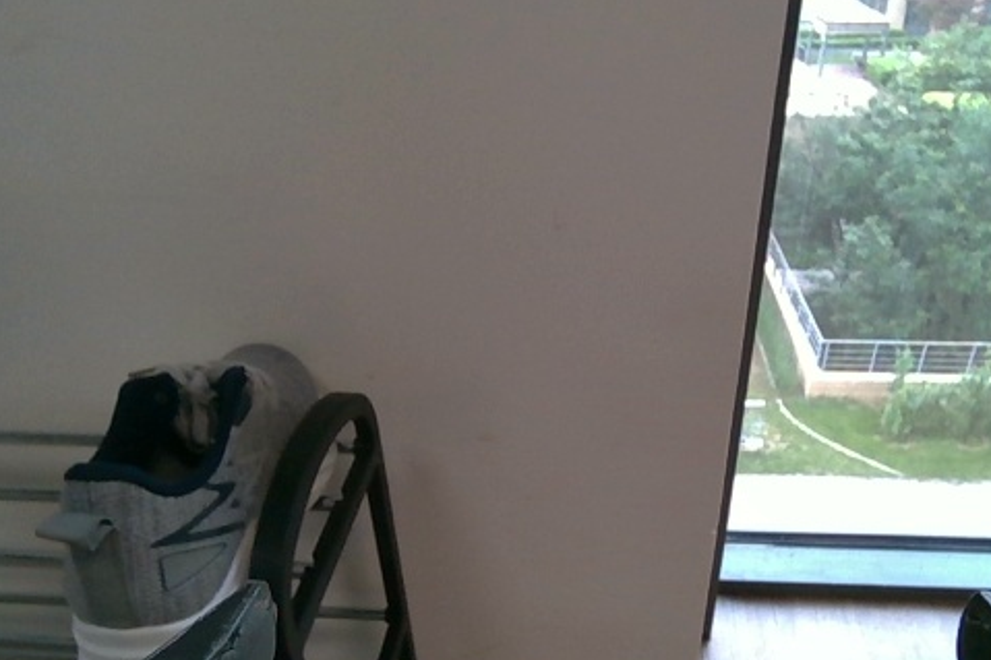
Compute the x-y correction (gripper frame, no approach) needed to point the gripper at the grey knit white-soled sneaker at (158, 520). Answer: Move 19.0 cm to the left and 15.6 cm down.
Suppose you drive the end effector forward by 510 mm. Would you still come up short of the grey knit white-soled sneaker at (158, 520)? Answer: No
